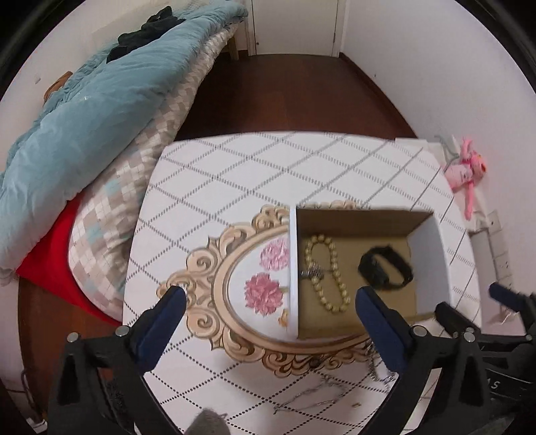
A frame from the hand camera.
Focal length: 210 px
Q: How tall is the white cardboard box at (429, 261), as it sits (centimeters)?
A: around 7.0 cm
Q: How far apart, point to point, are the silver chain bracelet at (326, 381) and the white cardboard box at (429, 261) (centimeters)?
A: around 18.7 cm
